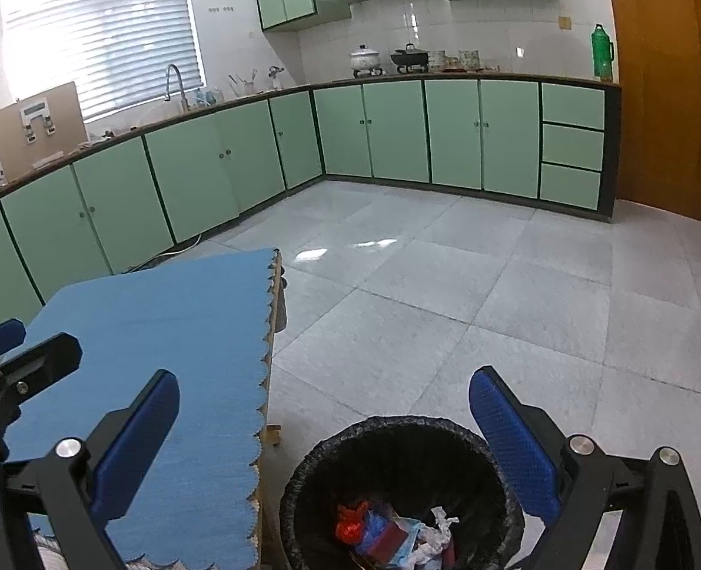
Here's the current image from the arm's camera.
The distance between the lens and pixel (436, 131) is 6.9 ft.
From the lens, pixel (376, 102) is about 7.3 ft away.
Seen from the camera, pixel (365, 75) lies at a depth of 7.9 ft.
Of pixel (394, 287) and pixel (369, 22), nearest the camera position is pixel (394, 287).
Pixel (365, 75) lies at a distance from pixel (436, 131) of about 2.6 ft.
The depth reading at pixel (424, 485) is 1.9 ft.
